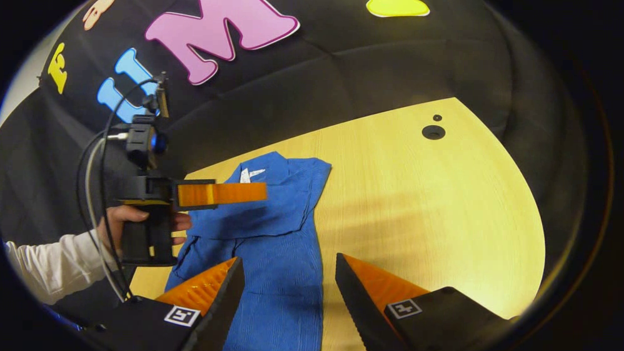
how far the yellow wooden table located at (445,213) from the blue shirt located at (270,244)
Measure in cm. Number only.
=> 30.5
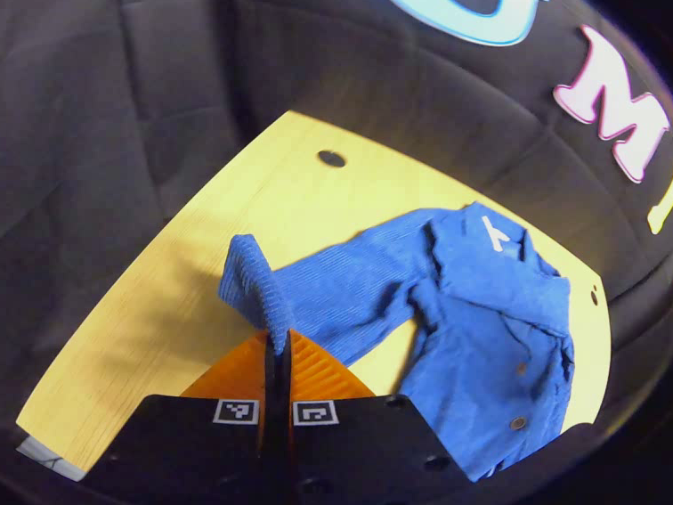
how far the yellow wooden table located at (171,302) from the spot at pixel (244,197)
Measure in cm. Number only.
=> 19.4
